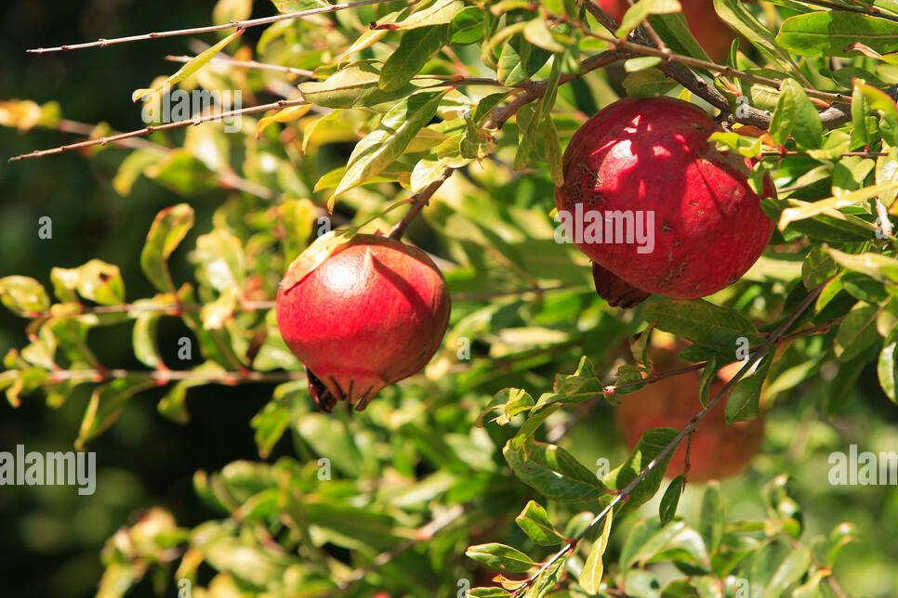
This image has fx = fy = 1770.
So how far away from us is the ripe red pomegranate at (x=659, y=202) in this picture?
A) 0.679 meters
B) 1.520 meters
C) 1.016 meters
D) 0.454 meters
A
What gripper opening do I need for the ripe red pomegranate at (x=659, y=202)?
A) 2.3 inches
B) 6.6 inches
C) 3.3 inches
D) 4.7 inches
C
